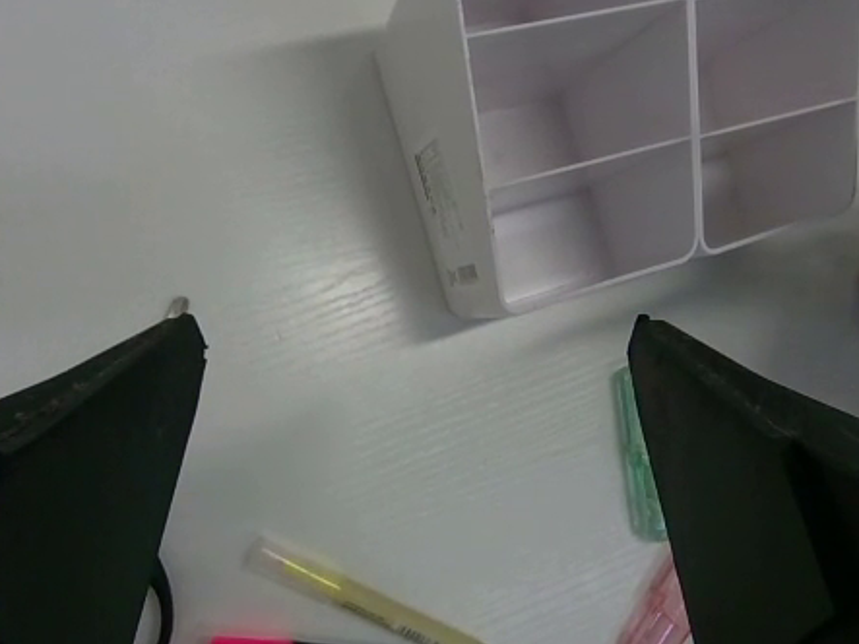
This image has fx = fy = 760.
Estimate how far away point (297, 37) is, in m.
0.359
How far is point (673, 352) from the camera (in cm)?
12.3
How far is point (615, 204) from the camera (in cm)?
36.8
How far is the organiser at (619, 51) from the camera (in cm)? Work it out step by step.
Actual span ≈ 21.1 cm
Opposite edges: (391, 102), (858, 56)
Span in the image = √((858 − 391)² + (102 − 56)²) = 469 px
Distance = focal length × actual span ÷ span in the image = 760 × 21.1 ÷ 469 = 34.2 cm
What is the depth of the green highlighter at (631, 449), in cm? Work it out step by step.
Actual span ≈ 8.2 cm
Opposite edges: (614, 376), (652, 540)
Span in the image = √((652 − 614)² + (540 − 376)²) = 168 px
Distance = focal length × actual span ÷ span in the image = 760 × 8.2 ÷ 168 = 37.1 cm
